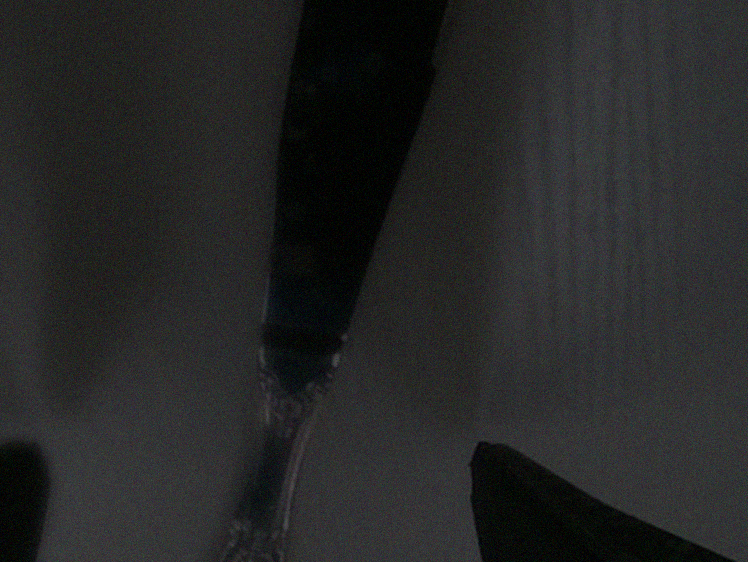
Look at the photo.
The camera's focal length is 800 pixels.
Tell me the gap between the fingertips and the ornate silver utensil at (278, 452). Approximately 0.009 m.
